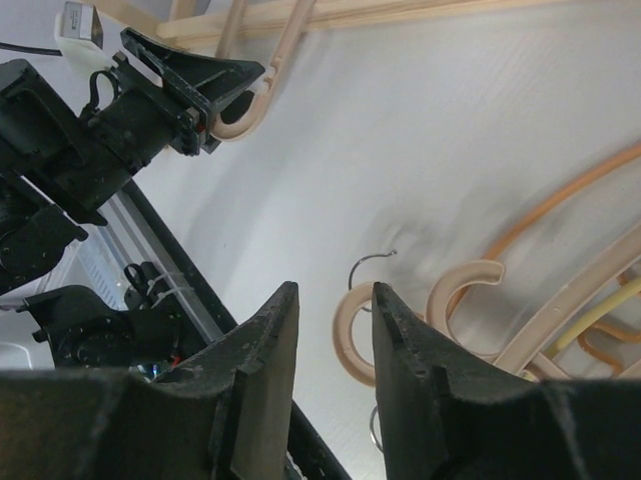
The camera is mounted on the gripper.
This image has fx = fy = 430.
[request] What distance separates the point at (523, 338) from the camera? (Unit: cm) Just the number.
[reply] 26.4
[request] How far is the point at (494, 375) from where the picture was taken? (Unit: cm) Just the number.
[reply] 7.2
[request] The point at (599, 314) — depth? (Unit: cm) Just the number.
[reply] 25.4
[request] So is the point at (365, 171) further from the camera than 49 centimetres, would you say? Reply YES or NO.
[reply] NO.
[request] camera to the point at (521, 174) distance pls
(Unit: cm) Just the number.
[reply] 30.9
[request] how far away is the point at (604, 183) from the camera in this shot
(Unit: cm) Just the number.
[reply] 27.7
